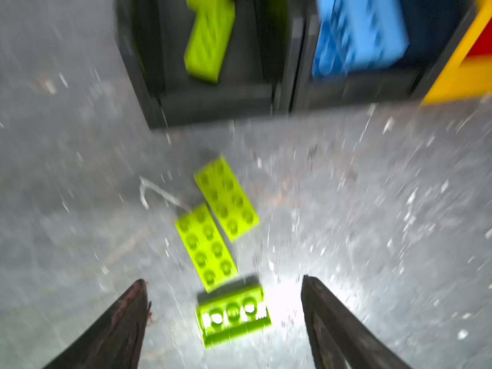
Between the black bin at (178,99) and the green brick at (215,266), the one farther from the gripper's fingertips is the black bin.
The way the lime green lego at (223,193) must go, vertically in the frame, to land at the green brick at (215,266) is down.
